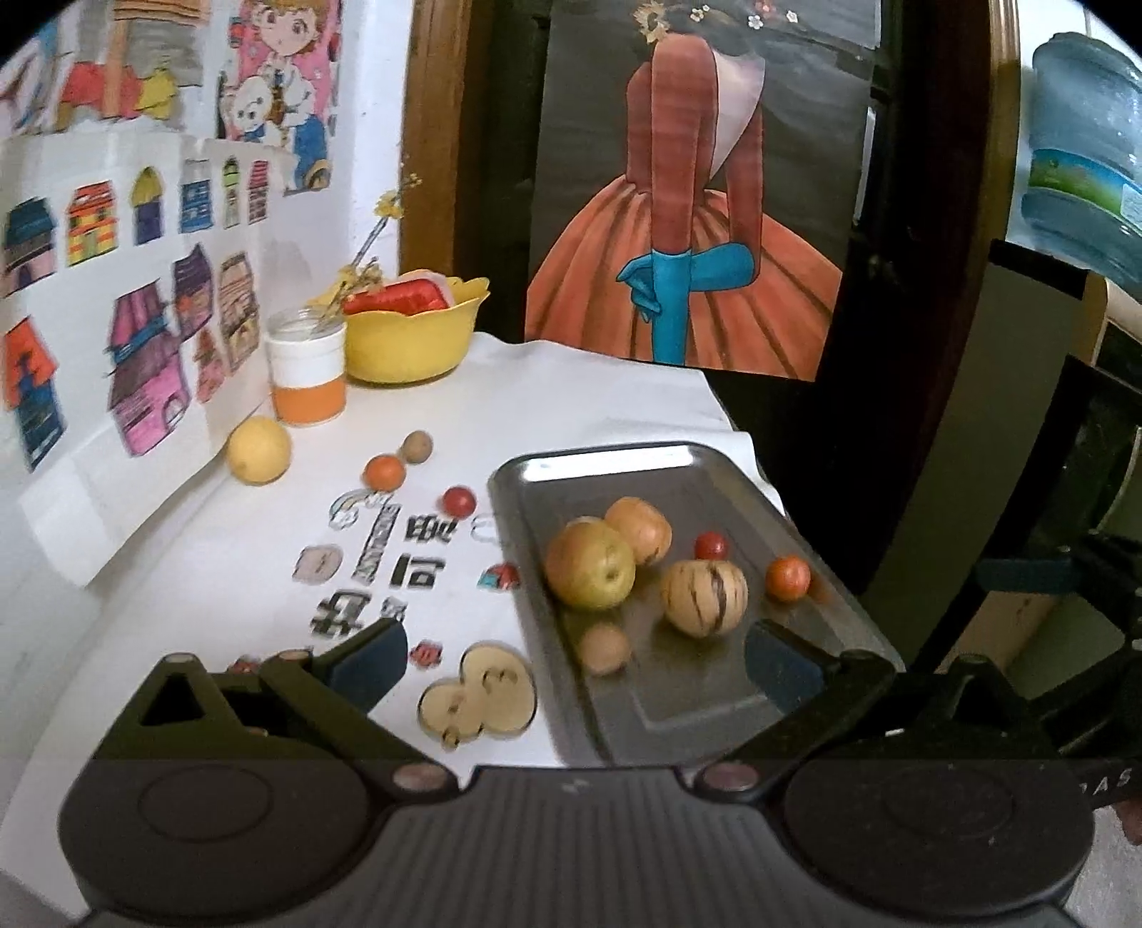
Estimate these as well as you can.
Input: If the photo were rotated a quarter turn clockwise, would the orange fruit at 386,468 end up nearer the bottom or top?
Options: top | bottom
Output: top
Input: If this photo were flipped top to bottom, would the small red fruit at 711,546 appear to the left or right of the orange fruit at 386,468?
Options: right | left
Output: right
Input: To crop the yellow fruit at 259,449 out of this picture while leaving the striped tan fruit at 704,594 in, which edge, right or left, should the crop come from?
Options: right | left
Output: left
